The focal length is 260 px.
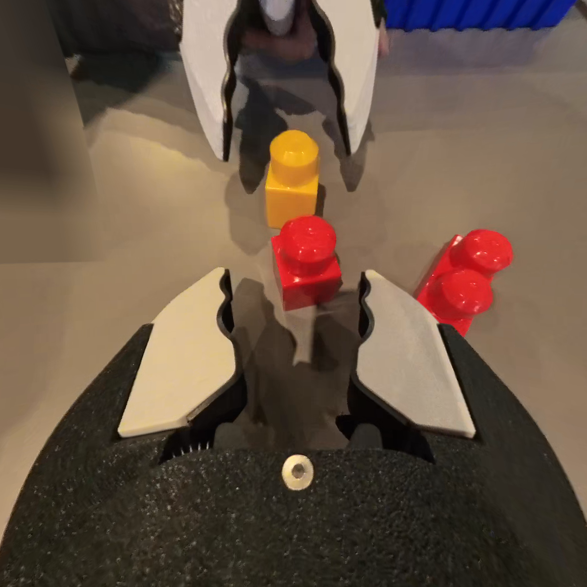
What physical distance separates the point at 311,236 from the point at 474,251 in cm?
9.4

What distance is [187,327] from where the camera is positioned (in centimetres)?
8.8

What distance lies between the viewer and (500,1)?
0.280m

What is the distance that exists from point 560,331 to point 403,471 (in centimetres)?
18.9

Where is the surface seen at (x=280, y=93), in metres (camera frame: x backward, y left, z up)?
(-0.250, 0.012, 0.191)

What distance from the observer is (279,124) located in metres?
0.234

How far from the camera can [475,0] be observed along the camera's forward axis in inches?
11.04

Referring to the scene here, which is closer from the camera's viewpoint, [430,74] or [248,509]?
[248,509]

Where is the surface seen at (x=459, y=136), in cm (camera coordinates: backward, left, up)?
(-23.3, -15.0, 14.1)

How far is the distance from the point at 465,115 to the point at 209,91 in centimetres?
24.1

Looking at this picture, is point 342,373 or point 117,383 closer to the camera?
point 117,383

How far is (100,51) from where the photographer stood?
0.856 feet

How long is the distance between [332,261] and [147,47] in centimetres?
29.5

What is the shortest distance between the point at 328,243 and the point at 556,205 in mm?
215

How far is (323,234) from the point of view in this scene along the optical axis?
121 millimetres

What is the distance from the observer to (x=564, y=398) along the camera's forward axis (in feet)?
0.488

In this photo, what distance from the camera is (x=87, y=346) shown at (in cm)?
15.6

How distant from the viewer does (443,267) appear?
0.522ft

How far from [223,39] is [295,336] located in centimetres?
16.1

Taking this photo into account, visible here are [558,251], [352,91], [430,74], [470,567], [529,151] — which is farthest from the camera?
[430,74]

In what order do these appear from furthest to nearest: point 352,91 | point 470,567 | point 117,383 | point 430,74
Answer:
point 430,74 → point 352,91 → point 117,383 → point 470,567

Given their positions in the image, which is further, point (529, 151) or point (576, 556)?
point (529, 151)

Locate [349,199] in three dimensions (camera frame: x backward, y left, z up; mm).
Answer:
(-203, -44, 72)
